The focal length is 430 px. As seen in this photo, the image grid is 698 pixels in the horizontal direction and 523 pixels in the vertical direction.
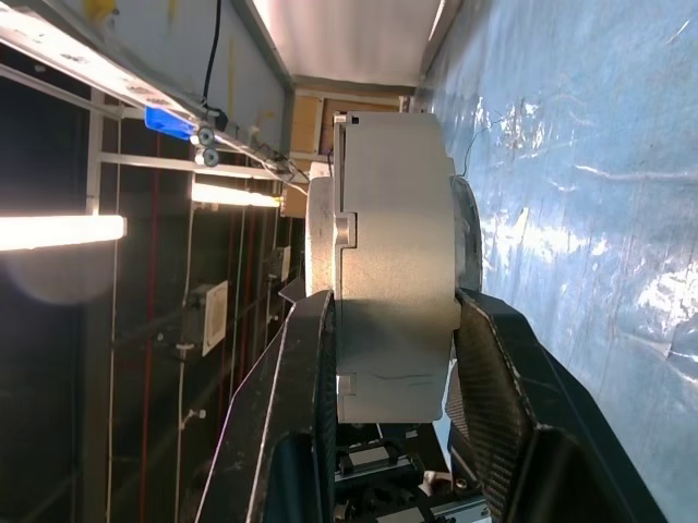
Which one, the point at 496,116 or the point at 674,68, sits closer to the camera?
the point at 674,68

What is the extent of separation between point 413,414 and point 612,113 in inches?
8.71

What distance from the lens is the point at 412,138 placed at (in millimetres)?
102

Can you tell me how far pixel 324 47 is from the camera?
97.4cm

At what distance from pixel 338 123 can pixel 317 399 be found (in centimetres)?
6.9

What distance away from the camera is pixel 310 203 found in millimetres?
110

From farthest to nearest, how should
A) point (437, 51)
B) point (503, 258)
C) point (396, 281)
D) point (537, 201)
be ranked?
point (437, 51)
point (503, 258)
point (537, 201)
point (396, 281)

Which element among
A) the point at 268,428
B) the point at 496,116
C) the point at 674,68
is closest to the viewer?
the point at 268,428

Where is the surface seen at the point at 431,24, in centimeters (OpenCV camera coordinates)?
(16.9, -46.4, 82.8)

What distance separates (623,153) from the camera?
0.221 m

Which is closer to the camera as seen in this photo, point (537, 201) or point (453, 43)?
point (537, 201)

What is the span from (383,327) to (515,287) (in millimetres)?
283

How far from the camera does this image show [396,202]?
9.4 centimetres

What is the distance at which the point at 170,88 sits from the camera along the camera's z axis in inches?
22.63

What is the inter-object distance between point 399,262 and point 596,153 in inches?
8.49

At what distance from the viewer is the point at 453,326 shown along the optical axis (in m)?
0.092

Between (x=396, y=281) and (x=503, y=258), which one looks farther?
(x=503, y=258)

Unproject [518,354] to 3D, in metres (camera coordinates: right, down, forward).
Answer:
(0.028, 0.015, 0.069)

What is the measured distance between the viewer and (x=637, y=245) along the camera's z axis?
20.1 centimetres

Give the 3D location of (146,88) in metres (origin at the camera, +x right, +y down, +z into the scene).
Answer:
(-0.252, -0.222, 0.543)

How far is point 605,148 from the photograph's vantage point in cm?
23.8

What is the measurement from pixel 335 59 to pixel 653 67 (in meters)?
0.918

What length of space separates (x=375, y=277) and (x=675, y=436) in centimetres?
15.6
